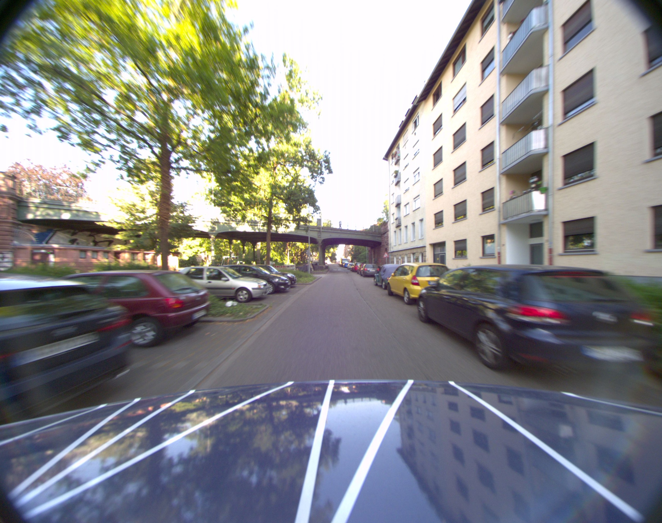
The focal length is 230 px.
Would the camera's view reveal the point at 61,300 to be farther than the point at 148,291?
No

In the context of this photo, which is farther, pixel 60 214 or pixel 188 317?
pixel 60 214

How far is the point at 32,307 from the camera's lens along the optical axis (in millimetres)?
2136

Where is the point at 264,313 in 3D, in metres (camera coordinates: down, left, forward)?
(1.57, 2.17, 7.41)

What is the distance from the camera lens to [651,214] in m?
7.01

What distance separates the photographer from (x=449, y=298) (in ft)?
14.8

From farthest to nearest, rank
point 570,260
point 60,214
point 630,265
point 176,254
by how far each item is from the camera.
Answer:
point 176,254
point 60,214
point 570,260
point 630,265

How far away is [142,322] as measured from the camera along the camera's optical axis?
4.03m

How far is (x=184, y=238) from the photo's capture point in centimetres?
1628

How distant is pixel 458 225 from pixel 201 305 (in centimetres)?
1745

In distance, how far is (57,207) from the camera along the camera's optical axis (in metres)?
18.3

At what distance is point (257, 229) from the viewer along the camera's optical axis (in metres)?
27.6

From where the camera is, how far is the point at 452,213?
17.9m

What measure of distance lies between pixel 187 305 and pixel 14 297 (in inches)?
97.3

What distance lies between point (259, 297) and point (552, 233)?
491 inches

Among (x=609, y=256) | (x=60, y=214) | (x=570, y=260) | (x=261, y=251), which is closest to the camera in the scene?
(x=609, y=256)

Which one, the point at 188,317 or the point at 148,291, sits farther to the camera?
the point at 188,317

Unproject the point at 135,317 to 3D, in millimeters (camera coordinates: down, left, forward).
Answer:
(925, 3416, 4040)

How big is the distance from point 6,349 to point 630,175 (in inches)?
542

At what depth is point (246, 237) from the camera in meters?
33.3

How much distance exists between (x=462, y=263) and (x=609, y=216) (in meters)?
8.74

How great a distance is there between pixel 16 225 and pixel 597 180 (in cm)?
3336

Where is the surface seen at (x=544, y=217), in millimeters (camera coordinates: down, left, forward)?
(-2047, -9253, 10146)
